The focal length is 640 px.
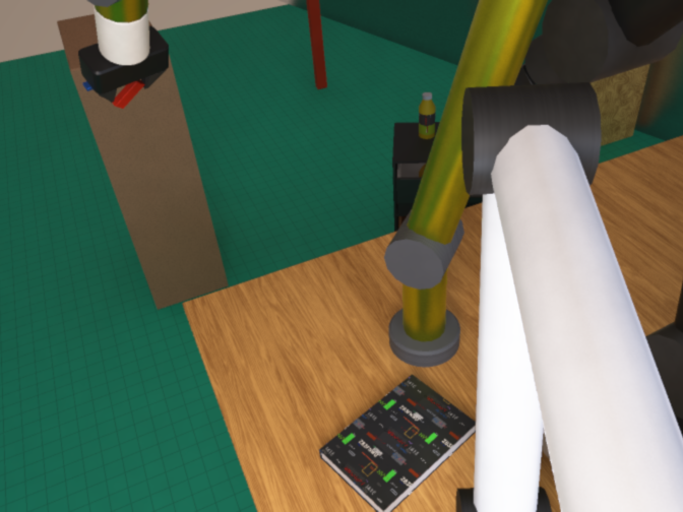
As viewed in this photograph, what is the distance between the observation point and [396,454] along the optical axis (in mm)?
833

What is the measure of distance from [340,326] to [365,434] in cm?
22.7

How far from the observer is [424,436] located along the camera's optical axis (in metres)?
0.851

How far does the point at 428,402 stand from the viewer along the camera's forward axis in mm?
893

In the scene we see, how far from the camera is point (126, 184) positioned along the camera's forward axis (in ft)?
6.624

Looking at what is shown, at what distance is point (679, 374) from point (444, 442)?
301 mm

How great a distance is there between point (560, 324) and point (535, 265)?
0.041 metres

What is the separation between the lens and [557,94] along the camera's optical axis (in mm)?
393

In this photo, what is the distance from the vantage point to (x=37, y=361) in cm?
219.8

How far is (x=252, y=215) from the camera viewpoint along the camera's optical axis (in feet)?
9.050

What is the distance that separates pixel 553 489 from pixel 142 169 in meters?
1.605

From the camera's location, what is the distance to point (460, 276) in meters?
1.118

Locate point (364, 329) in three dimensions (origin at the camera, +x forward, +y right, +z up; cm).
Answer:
(103.8, 3.8, -12.0)

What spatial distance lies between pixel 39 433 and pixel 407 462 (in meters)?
1.539

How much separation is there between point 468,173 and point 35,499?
1804 millimetres

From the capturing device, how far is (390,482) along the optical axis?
804 millimetres

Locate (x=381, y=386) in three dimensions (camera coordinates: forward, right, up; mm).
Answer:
(946, 60, -194)

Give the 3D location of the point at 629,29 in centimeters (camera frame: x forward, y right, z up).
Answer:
(67.4, 31.0, 24.3)
